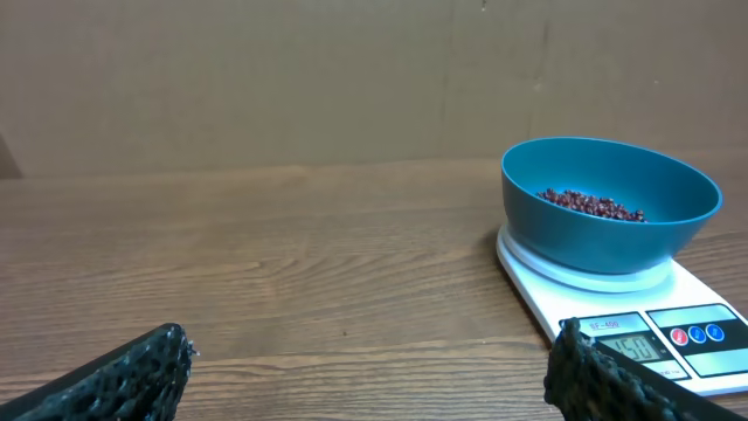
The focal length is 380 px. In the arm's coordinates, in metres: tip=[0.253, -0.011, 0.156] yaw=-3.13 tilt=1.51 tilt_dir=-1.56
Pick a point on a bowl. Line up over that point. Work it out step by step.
Bowl: at (608, 204)
Where the gripper would land: below the image
Offset right in the image ≈ 0.234 m
Offset up in the image ≈ 0.266 m
Image right, in the arm's axes = (cos(yaw), sin(yaw)) = (cos(-3.13), sin(-3.13)) = (-1.000, -0.012)
Image up, in the arm's axes = (-sin(yaw), cos(yaw)) = (0.012, -1.000)
Move = offset right × image right + offset up × image up = 0.234 × (-1.000, -0.012) + 0.266 × (0.012, -1.000) = (-0.231, -0.269) m
New position = tip + move = (0.253, -0.011) + (-0.231, -0.269) = (0.022, -0.280) m
Distance to move = √((-0.231)² + (-0.269)²) = 0.355 m
Lined up to begin with (within 0.02 m)? 0.355 ≥ 0.02, so no
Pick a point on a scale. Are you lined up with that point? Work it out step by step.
Scale: at (637, 322)
Where the gripper would land: below the image
Offset right in the image ≈ 0.198 m
Offset up in the image ≈ 0.139 m
Image right, in the arm's axes = (cos(yaw), sin(yaw)) = (cos(-3.13), sin(-3.13)) = (-1.000, -0.012)
Image up, in the arm's axes = (-sin(yaw), cos(yaw)) = (0.012, -1.000)
Move = offset right × image right + offset up × image up = 0.198 × (-1.000, -0.012) + 0.139 × (0.012, -1.000) = (-0.196, -0.141) m
New position = tip + move = (0.253, -0.011) + (-0.196, -0.141) = (0.057, -0.152) m
Distance to move = √((-0.196)² + (-0.141)²) = 0.241 m
Lined up (within 0.02 m)? 0.241 ≥ 0.02, so no
